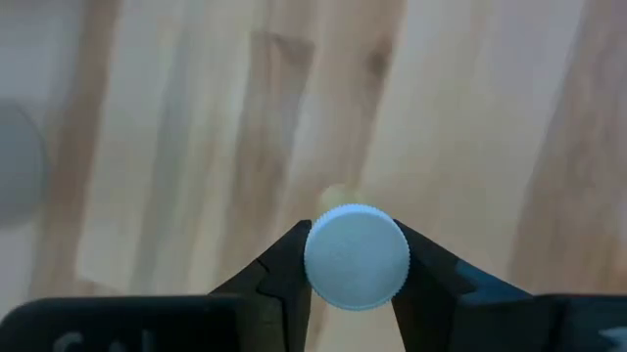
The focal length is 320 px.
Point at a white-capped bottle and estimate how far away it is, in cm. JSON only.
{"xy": [356, 256], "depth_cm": 7.8}
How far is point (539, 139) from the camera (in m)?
0.165
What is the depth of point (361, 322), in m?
0.186
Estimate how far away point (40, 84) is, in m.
0.214
